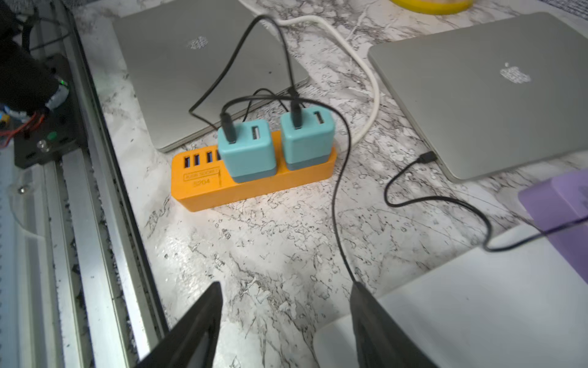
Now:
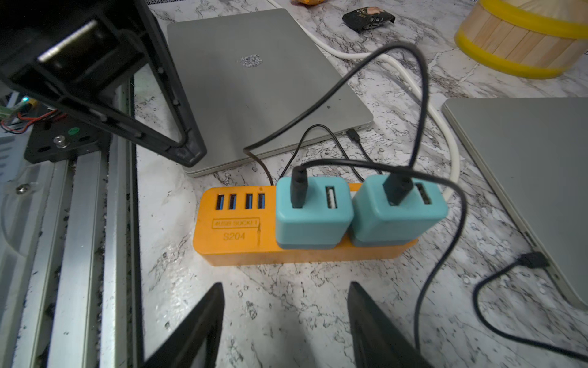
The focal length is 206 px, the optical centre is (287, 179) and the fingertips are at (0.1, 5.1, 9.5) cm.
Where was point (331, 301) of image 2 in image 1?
[283, 216]
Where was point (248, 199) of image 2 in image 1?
[209, 156]
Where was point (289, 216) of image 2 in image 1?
[227, 150]
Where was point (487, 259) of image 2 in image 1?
[397, 165]
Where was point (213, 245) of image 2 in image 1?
[186, 191]
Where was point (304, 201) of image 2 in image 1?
[236, 138]
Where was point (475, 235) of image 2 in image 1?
[389, 150]
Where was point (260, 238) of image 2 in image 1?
[221, 179]
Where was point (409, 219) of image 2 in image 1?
[310, 135]
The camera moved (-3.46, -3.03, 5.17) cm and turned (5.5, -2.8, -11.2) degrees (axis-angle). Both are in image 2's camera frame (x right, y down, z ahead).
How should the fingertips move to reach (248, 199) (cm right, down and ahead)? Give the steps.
Same point in image 1: (209, 156)
Lens distortion: small, but non-square pixels can throw off triangulation
Estimated depth: about 15.7 cm
Right of the camera = (x - centre x) * depth / focal length = (248 - 287) * 15.7 / 206 = -3.0 cm
Down from the camera = (y - centre y) * depth / focal length = (199 - 179) * 15.7 / 206 = 1.5 cm
Offset = (right, down, depth) - fingertips = (-3.0, 1.5, 15.7) - (0.1, 5.1, 9.5) = (-3.1, -3.6, 6.2) cm
Between the fingers? no
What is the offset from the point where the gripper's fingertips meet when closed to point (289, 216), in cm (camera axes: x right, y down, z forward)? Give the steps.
Same point in image 1: (227, 150)
Lens distortion: small, but non-square pixels can throw off triangulation
Estimated depth: about 10.5 cm
Right of the camera = (x - centre x) * depth / focal length = (289 - 287) * 10.5 / 206 = 0.1 cm
Down from the camera = (y - centre y) * depth / focal length = (216 - 179) * 10.5 / 206 = 1.9 cm
Offset = (right, down, depth) - fingertips = (0.1, 1.9, 10.5) - (0.1, 5.1, 9.5) = (0.0, -3.2, 1.0) cm
Between the fingers? no
